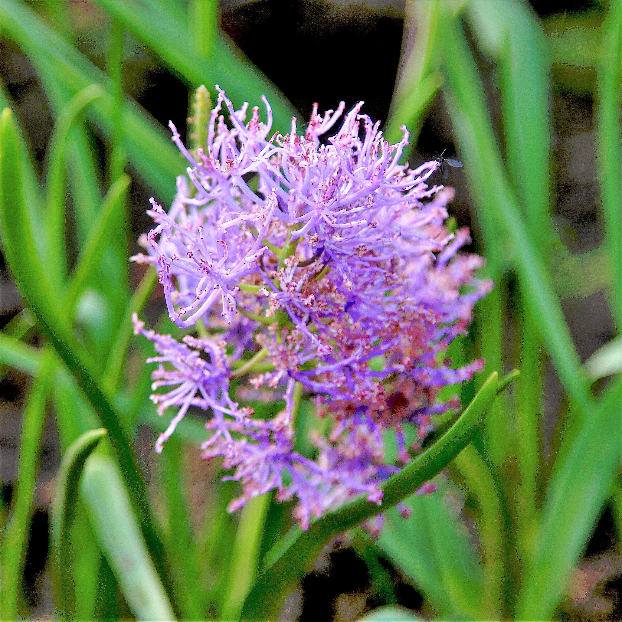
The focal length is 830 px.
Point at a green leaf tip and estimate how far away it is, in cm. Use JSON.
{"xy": [68, 510], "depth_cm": 15.3}
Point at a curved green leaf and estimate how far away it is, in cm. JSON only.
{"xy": [506, 210], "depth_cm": 18.2}
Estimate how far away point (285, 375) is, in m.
0.134
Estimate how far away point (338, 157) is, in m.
0.125
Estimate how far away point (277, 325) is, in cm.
13.2
